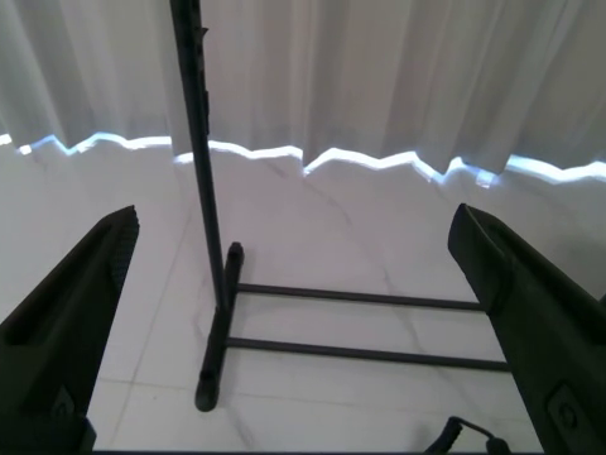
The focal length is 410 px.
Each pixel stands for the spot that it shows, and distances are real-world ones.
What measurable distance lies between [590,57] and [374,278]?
81.0cm

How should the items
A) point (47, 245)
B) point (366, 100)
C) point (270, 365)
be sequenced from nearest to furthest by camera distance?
point (270, 365) < point (47, 245) < point (366, 100)

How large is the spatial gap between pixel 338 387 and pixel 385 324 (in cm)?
18.9

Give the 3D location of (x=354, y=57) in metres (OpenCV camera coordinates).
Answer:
(0.141, -0.476, 1.163)

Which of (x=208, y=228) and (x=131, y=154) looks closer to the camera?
(x=208, y=228)

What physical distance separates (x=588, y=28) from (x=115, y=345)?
1.35m

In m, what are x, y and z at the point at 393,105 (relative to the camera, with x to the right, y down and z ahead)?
(0.263, -0.359, 1.235)

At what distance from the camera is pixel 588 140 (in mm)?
1292

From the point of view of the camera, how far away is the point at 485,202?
1220 millimetres

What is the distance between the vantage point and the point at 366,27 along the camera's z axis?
3.631 feet

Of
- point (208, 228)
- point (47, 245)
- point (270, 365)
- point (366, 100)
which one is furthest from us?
point (366, 100)

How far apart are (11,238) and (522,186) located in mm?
1486

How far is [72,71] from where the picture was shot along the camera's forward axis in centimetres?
117.6

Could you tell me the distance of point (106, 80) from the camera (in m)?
1.20

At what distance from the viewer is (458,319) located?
942 mm

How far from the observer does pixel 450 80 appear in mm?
1173

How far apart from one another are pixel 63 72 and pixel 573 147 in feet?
5.11

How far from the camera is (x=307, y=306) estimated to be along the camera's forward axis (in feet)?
3.07

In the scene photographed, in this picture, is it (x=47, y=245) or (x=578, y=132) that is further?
(x=578, y=132)

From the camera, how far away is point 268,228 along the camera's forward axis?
111.4 cm

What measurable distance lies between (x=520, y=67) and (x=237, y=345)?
1.02 metres

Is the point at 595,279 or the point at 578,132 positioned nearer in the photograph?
the point at 595,279

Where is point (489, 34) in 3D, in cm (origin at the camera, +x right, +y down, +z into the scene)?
(46.8, -48.8, 108.1)
